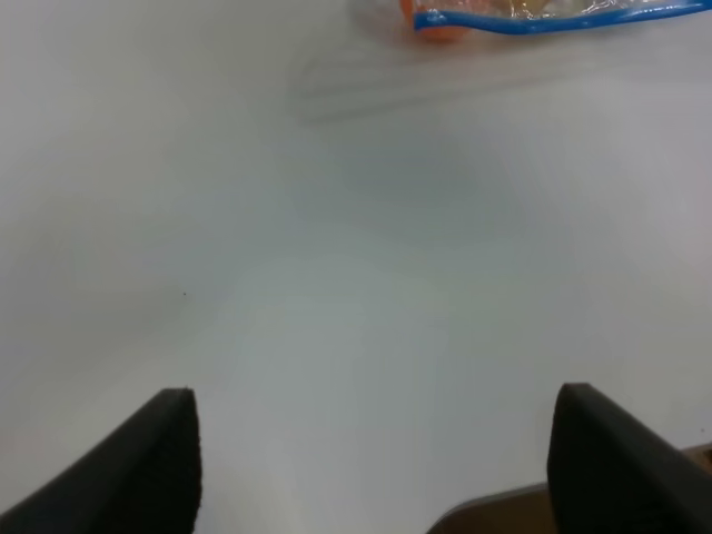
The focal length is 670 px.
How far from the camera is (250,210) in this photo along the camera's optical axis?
44.6 centimetres

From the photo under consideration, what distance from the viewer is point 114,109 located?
48.6cm

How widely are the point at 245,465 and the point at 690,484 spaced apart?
11.55 inches

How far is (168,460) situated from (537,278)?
0.352m

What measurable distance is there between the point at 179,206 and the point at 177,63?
0.136 meters

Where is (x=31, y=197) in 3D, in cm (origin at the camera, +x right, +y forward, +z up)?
(-21.5, 44.3, 4.8)

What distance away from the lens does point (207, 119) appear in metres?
0.487

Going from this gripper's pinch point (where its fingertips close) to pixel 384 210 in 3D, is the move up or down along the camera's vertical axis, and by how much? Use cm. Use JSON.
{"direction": "up", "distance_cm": 7.1}

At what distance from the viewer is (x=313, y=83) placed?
513 mm

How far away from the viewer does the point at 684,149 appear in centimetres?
49.6

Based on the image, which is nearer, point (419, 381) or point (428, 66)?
point (419, 381)

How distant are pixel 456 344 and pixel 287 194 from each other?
0.154 meters

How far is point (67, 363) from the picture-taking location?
38.1cm

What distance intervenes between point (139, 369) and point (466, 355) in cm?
18.6

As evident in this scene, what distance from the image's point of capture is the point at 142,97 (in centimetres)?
49.4

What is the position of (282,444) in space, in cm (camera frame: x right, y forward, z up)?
(-4.2, 35.9, -9.2)

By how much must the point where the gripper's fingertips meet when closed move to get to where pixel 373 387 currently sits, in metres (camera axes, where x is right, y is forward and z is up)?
(0.003, 0.256, -0.036)

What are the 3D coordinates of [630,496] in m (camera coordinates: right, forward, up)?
(0.037, 0.093, -0.031)

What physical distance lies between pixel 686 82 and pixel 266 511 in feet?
1.480

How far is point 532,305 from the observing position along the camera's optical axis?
41.6 cm

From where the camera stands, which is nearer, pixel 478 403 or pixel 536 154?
pixel 478 403

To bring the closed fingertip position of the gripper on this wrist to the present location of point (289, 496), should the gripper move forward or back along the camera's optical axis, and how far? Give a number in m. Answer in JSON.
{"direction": "forward", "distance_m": 0.220}

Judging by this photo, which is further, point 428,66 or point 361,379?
point 428,66

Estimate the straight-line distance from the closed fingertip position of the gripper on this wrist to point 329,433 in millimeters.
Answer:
248

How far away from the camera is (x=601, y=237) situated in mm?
447
